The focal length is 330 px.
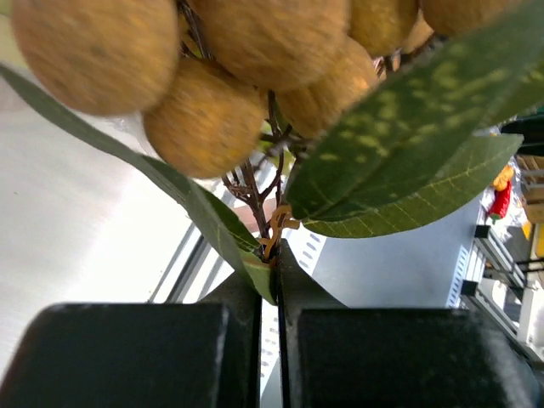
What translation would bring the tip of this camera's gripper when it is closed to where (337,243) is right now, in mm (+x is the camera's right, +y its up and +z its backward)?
(81, -35, -261)

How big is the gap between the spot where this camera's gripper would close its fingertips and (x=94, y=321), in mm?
118

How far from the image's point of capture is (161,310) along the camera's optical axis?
3.3cm

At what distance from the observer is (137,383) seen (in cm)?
2.9

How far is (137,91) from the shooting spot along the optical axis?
0.197 ft

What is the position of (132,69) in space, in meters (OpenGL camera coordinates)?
(-0.025, 0.023, -0.057)

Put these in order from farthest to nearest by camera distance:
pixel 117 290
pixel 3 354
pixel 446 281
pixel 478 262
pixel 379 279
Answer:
pixel 478 262 > pixel 446 281 > pixel 379 279 > pixel 117 290 > pixel 3 354

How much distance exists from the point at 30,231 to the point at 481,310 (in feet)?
2.403

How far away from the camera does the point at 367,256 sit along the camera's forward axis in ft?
1.462

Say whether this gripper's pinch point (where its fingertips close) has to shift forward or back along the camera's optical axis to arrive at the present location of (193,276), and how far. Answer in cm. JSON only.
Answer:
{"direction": "forward", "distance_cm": 14.8}

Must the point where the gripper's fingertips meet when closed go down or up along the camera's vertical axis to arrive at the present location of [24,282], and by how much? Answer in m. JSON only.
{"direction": "down", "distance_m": 0.038}

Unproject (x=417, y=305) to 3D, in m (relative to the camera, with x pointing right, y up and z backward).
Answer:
(0.230, -0.169, -0.525)

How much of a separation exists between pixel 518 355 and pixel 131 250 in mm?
920

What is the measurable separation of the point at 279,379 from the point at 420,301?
53.8cm

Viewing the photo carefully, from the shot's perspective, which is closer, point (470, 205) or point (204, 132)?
point (204, 132)

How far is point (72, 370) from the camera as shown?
0.030m

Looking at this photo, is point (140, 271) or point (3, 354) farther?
point (140, 271)

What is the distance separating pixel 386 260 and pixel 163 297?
0.320m

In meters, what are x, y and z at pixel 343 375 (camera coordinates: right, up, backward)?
(0.006, -0.016, -0.029)

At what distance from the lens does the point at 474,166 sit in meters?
0.122

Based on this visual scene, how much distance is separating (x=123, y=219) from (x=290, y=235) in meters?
0.170

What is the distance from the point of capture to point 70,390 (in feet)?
0.094

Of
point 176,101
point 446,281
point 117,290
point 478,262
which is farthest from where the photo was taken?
point 478,262

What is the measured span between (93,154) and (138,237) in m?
0.073

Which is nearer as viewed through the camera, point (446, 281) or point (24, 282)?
point (24, 282)

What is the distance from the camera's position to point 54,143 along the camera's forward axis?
9.04 inches

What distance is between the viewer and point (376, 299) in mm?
459
